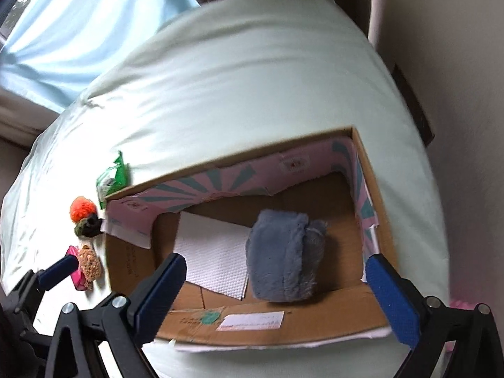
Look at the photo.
As the camera sees it, how much left or right, up or down, and forward or back does the rolled grey fuzzy cloth near (286, 253) need to travel to get to the white textured cloth near (214, 260)? Roughly is fine.
Answer: 8 centimeters left; 3 centimeters down; 7 centimeters forward
in the frame, does the white textured cloth near (214, 260) sit left or right of the green packet near (113, 176)?
Answer: Right
I'm curious, is the rolled grey fuzzy cloth near (286, 253) narrower than 3 centimeters? Yes or no?
Answer: No
Which way across the photo must the open cardboard box near (274, 328) be dragged so that it reaches the green packet near (113, 176)? Answer right or left.
Answer: Left
